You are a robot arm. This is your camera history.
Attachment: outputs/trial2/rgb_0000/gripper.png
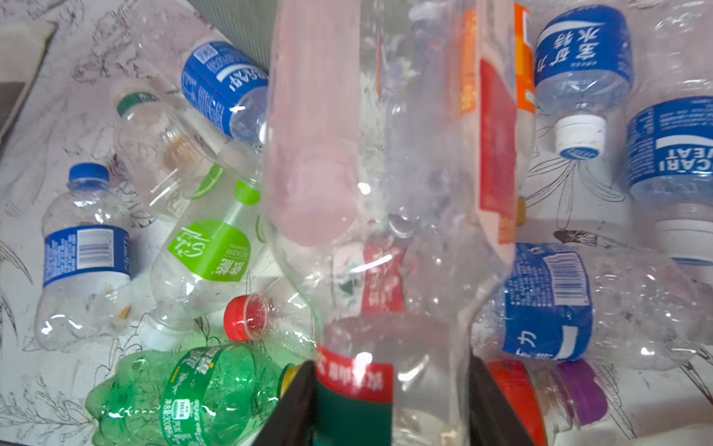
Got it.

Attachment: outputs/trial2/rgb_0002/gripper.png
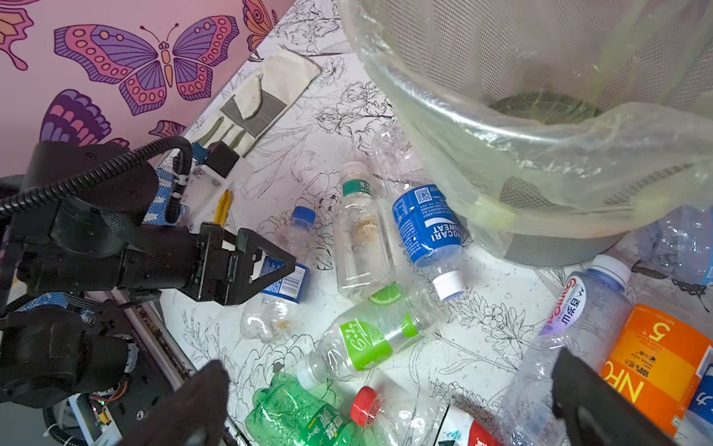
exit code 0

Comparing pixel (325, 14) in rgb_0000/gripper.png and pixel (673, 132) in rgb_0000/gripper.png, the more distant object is pixel (673, 132) in rgb_0000/gripper.png.
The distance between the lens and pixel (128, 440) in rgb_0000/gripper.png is 0.27 meters.
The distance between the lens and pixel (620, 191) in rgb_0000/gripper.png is 0.24 meters.
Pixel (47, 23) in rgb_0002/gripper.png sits 0.52 meters from the camera.
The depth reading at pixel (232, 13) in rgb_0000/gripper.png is 0.25 meters.
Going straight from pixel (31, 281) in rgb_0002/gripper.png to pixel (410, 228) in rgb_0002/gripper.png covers 0.31 meters.
